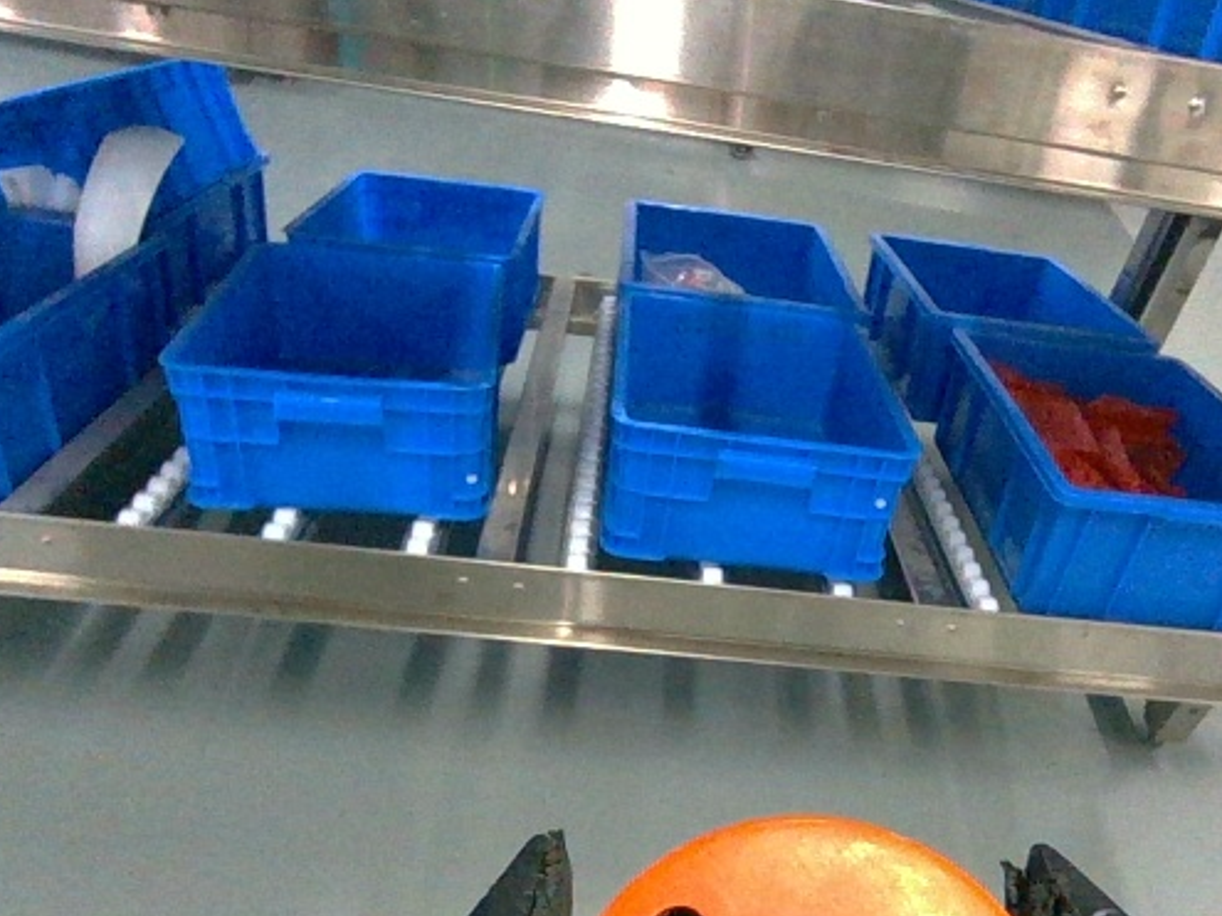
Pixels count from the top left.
Question: Could you tell me the width of the crate located at <803, 408>, in feet? No need to be exact.
Answer: 1

Question: What's the depth of the crate located at <803, 408> in this frame, in feet? No need to be exact.
Answer: 5

